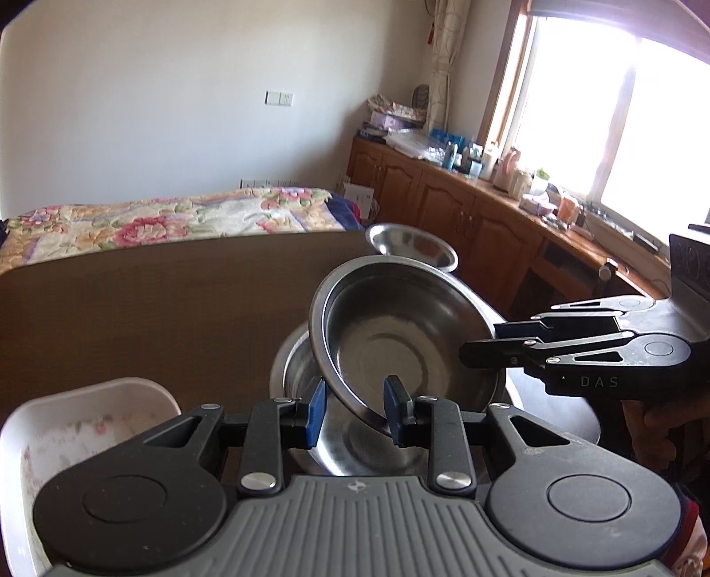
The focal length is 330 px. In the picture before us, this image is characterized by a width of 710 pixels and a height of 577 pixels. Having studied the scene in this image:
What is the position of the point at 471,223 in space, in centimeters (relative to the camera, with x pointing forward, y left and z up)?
(141.2, -50.6, 38.5)

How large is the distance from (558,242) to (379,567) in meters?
1.307

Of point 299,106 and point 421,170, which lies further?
point 299,106

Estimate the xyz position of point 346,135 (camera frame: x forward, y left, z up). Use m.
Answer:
(2.080, 0.095, 1.202)

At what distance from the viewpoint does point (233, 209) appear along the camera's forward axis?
1.161 metres

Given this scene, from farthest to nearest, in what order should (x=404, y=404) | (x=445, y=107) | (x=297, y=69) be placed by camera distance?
(x=445, y=107)
(x=297, y=69)
(x=404, y=404)

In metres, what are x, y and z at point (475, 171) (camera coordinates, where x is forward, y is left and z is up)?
(1.606, -0.623, 0.737)

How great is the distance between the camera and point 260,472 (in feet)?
0.204

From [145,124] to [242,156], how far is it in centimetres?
67.8

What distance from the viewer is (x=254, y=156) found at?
1.867m

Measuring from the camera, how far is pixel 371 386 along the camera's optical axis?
19.4cm

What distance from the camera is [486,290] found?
54.95 inches

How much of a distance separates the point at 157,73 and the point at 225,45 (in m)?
0.418

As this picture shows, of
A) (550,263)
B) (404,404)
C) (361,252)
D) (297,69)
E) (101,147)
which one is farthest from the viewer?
(297,69)

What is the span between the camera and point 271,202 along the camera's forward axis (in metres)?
1.266

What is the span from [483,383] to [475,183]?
1.470m

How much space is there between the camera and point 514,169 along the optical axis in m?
1.366

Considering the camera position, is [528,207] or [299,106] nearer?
[528,207]

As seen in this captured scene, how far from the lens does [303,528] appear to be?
0.048 m

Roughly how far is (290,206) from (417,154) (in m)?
0.821

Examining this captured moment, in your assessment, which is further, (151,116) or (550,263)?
(151,116)

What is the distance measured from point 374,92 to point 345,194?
31.11 inches

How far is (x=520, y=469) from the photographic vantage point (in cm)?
6.0
